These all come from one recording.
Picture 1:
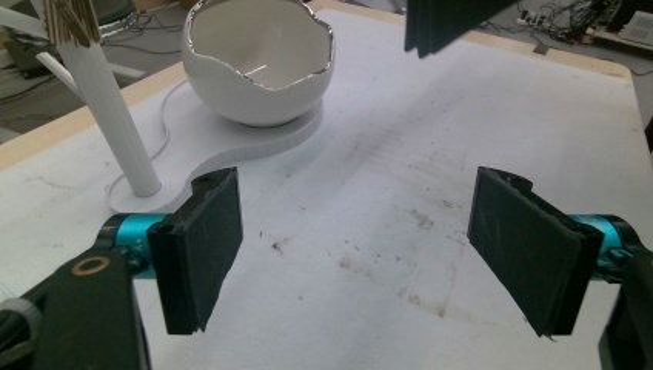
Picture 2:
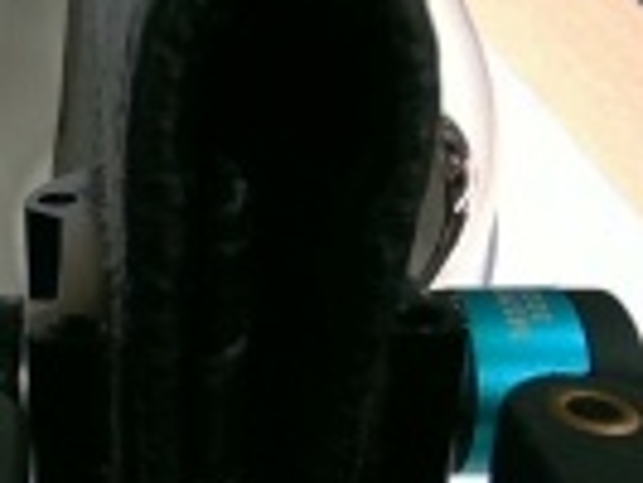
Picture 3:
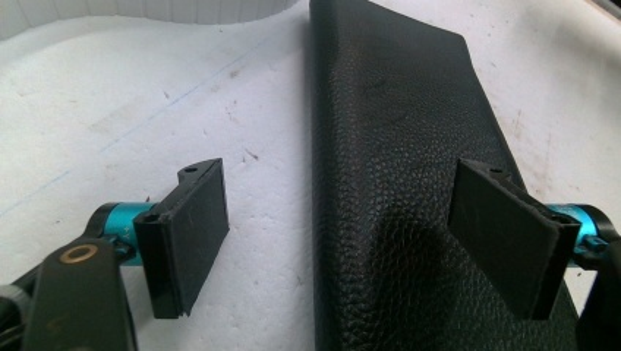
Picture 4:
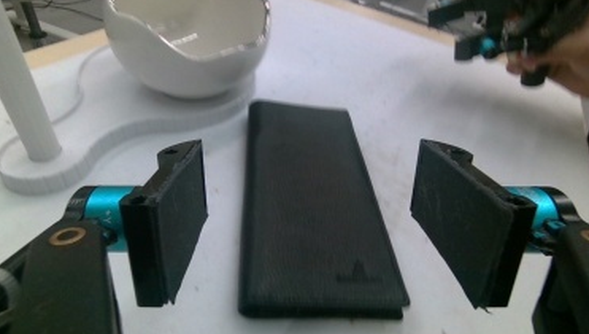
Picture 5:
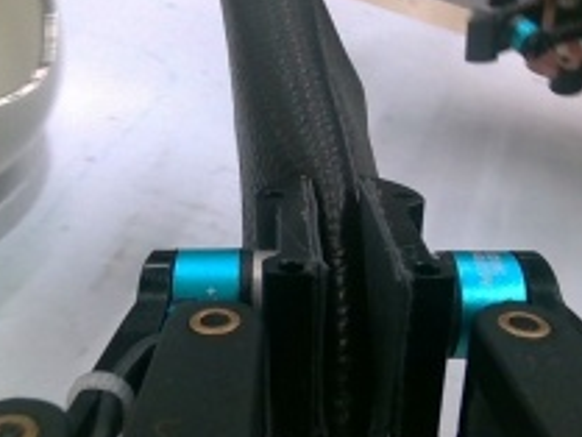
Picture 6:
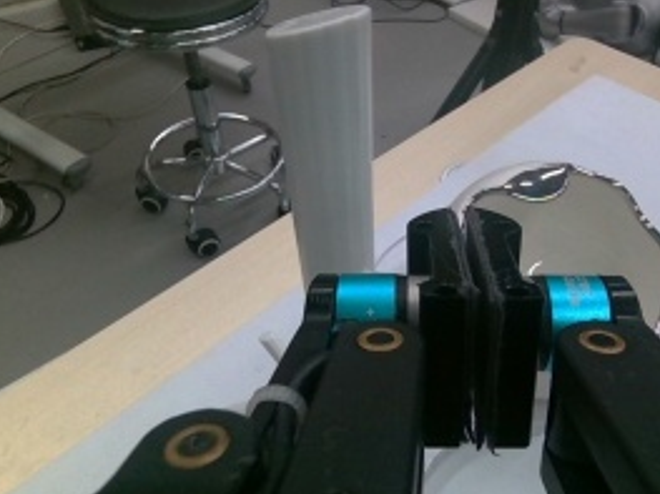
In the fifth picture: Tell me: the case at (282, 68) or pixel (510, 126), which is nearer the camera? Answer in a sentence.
The nearer one is the case at (282, 68).
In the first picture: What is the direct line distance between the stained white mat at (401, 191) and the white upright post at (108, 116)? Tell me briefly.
9 in
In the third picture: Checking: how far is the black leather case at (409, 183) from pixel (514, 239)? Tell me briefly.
Somewhere around 2 in.
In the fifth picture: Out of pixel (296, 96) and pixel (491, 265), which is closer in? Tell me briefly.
Pixel (491, 265), I think.
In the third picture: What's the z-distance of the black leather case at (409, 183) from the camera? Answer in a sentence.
It's about 4 in away.
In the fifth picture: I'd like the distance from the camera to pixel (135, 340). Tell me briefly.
About 3 in.
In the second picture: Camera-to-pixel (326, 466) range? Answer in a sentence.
Its depth is about 3 in.
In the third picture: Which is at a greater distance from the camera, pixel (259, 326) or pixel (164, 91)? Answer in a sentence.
The more distant is pixel (164, 91).
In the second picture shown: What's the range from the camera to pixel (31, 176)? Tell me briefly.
Somewhere near 10 in.
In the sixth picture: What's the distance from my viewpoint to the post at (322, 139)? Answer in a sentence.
It's 5 in away.
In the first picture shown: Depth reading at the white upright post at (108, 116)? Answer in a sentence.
I'd say 8 in.
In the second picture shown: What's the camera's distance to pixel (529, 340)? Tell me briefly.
Maybe 4 in.
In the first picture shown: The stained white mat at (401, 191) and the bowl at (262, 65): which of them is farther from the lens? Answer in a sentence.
The bowl, it's more distant.
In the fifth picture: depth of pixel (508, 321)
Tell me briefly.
Close to 3 in.
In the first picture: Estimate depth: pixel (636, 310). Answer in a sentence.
Its depth is about 2 in.
